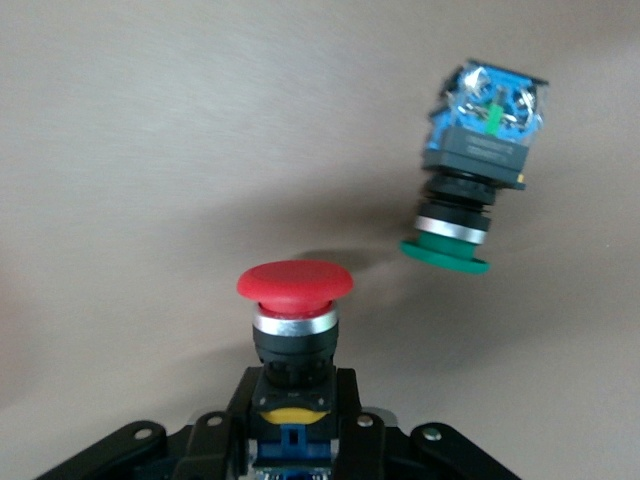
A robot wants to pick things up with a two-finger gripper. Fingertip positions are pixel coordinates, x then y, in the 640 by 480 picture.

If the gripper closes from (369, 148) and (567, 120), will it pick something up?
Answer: Yes

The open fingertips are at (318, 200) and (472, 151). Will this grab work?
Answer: No

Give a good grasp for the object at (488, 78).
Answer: [[396, 154], [529, 193]]

